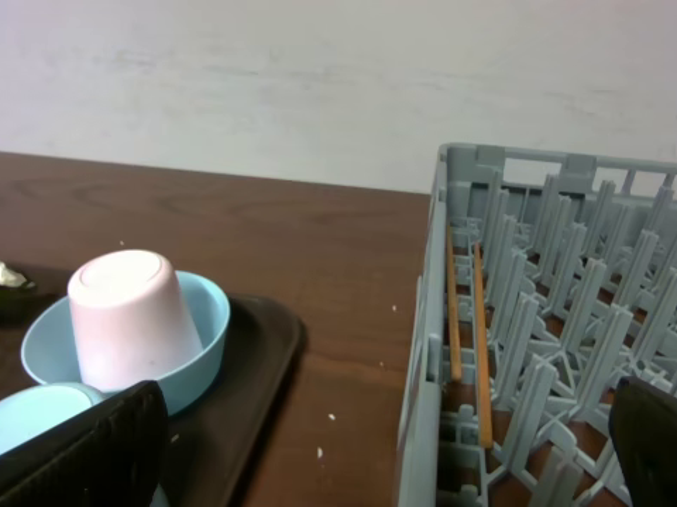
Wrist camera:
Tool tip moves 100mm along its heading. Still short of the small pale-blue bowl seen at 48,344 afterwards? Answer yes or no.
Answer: yes
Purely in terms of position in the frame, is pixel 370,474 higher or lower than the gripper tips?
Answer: lower
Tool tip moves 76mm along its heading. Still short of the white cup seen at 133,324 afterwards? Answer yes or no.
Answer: yes
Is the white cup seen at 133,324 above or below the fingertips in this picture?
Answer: above
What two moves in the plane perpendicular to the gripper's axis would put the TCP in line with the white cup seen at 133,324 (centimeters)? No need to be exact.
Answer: left 14cm, down 7cm
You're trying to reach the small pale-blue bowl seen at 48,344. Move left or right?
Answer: left
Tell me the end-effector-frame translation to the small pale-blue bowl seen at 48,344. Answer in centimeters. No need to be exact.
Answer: left 20cm, down 10cm, forward 16cm
